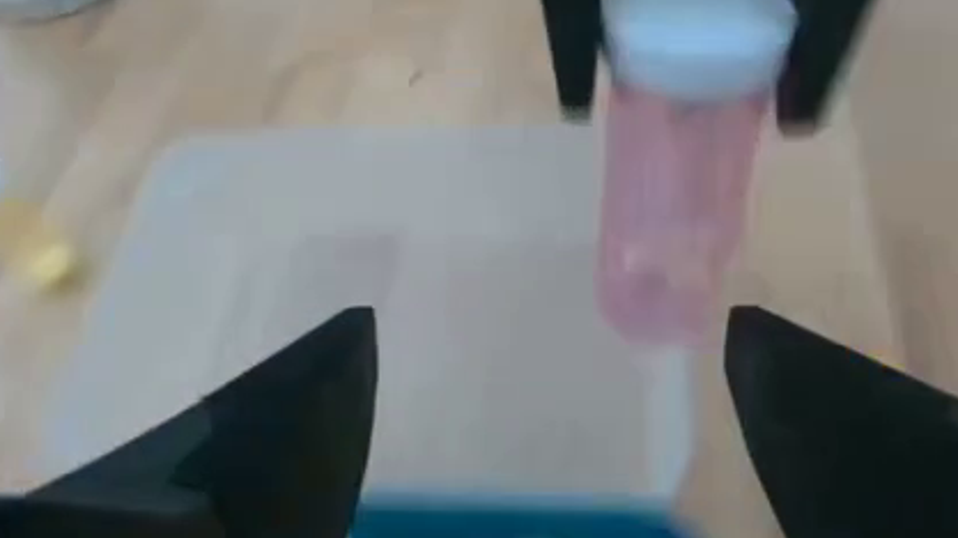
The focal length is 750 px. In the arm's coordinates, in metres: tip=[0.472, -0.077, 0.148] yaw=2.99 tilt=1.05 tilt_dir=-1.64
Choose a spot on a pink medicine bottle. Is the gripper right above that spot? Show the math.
Pink medicine bottle: at (699, 19)
Where the gripper would land: (581, 527)
Error right in the image ≈ 0.022 m
Error up in the image ≈ 0.027 m
Image right, in the arm's axes = (cos(yaw), sin(yaw)) = (cos(2.99), sin(2.99)) = (-0.989, 0.151)
Image up, in the arm's axes = (-sin(yaw), cos(yaw)) = (-0.151, -0.989)
Move = error right × image right + error up × image up = 0.022 × (-0.989, 0.151) + 0.027 × (-0.151, -0.989) = (-0.026, -0.023) m
Goal = tip + move = (0.472, -0.077) + (-0.026, -0.023) = (0.446, -0.100) m
Distance to move = √((-0.026)² + (-0.023)²) = 0.035 m
Lined up (within 0.02 m)? 0.035 ≥ 0.02, so no
